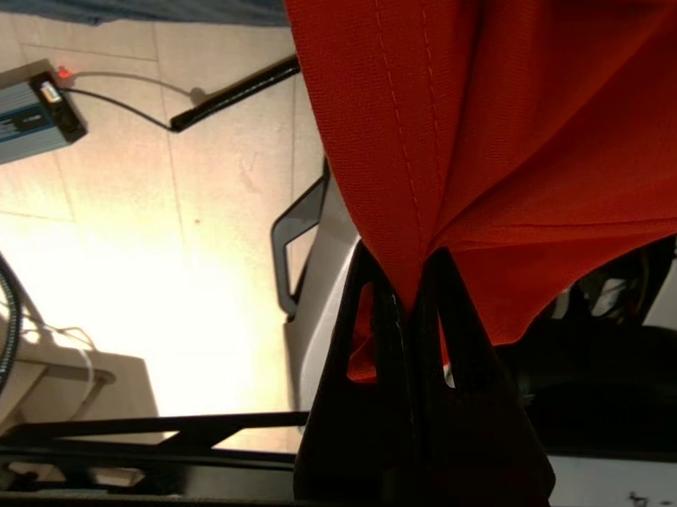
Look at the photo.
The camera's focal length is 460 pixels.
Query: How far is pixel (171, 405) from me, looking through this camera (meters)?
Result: Looks like 1.255 meters.
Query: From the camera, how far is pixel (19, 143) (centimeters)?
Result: 80.1 centimeters.
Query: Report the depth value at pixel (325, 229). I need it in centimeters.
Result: Estimated at 54.7 centimeters.
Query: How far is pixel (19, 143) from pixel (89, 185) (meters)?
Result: About 0.123 meters apart.
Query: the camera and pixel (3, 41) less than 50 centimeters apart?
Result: No.
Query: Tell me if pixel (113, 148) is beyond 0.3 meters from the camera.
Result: Yes.
